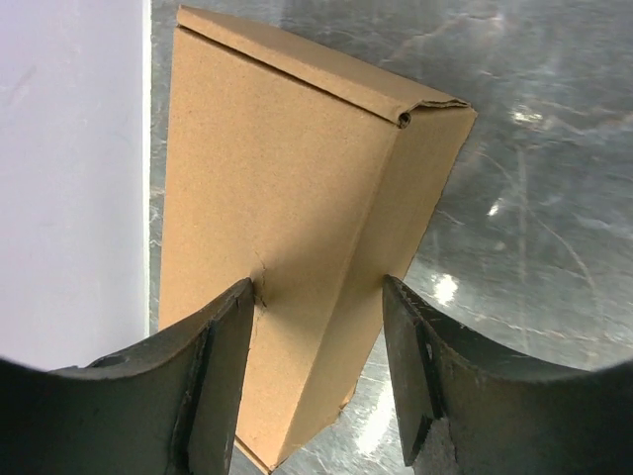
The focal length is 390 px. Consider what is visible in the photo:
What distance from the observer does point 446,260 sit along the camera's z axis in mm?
153

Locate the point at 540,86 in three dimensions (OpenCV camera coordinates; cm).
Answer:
(6.6, -4.6, 11.7)

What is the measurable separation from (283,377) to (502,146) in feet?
0.370

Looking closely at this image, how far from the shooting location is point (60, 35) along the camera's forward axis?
231 mm

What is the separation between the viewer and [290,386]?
5.68 inches

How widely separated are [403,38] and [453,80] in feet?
0.080

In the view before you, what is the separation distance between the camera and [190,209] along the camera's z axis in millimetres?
152

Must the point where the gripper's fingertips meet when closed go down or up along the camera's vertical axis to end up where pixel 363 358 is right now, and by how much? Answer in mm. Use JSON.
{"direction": "down", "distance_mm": 39}

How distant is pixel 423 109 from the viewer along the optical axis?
3.96 inches

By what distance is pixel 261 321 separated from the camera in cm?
14.5

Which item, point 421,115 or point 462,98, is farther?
point 462,98

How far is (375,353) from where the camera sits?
7.49 inches

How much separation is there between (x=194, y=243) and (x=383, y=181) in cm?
9.0

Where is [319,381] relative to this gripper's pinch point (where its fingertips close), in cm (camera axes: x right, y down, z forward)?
(0.1, 3.6, 0.2)

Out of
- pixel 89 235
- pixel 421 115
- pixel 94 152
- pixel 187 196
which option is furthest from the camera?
pixel 89 235

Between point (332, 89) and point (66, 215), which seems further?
point (66, 215)

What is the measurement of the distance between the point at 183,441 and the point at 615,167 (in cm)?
13.3

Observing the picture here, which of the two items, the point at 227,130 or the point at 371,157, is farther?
the point at 227,130

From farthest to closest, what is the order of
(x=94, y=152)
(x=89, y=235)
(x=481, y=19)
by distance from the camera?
(x=89, y=235) > (x=94, y=152) > (x=481, y=19)

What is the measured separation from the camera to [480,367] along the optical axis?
2.62 inches

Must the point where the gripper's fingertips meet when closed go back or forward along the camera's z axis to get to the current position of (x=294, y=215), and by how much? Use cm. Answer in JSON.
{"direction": "back", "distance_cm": 2.9}

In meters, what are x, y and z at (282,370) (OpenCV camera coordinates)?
(-0.015, 0.049, 0.145)

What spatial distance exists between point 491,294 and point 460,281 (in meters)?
0.012

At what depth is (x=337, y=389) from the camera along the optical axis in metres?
0.178

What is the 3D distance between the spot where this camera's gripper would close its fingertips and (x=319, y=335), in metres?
0.025

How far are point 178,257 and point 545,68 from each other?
0.152 meters

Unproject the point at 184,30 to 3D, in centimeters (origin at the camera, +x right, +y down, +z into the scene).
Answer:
(-4.6, -6.9, 12.7)
